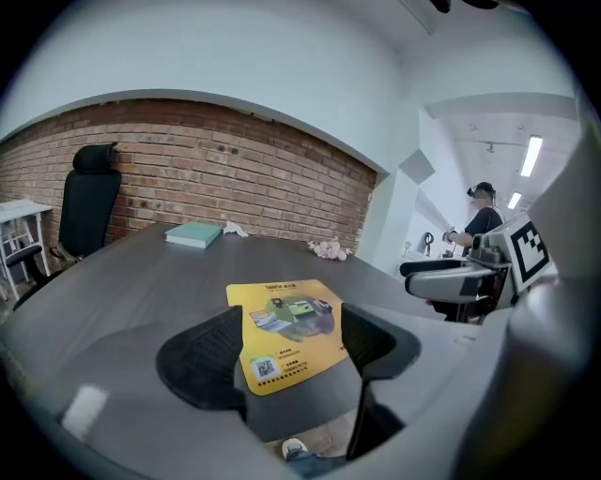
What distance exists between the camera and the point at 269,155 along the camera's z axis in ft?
2.366

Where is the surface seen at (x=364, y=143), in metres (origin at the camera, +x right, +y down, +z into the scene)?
(0.440, -0.625, 0.789)

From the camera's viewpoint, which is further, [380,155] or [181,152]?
[380,155]

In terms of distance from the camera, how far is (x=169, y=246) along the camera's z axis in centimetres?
40.0

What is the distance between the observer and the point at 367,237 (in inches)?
43.84

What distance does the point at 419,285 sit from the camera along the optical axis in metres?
0.119

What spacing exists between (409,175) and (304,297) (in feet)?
4.346

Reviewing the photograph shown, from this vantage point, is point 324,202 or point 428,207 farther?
point 428,207

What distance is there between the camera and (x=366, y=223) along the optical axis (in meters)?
1.132

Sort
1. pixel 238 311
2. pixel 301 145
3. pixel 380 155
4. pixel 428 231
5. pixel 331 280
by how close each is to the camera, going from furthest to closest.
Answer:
pixel 428 231, pixel 380 155, pixel 301 145, pixel 331 280, pixel 238 311

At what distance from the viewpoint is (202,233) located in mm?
525

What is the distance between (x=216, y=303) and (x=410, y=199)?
4.920 ft

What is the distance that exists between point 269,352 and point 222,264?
0.306 metres

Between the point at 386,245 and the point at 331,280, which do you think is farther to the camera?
the point at 386,245

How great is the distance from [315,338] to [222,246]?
1.606 feet

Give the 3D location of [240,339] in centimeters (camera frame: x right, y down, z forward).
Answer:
(-3.9, 6.9, 8.0)

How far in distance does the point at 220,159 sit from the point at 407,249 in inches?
70.50

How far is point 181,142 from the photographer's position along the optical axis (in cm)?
51.8

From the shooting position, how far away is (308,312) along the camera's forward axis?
11.70 inches

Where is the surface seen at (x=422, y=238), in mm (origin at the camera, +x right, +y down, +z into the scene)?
(1933, 12, 1808)

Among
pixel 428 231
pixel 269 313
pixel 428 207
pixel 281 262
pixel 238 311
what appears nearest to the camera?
pixel 238 311

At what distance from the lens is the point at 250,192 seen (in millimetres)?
740

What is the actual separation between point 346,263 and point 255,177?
2.214 feet
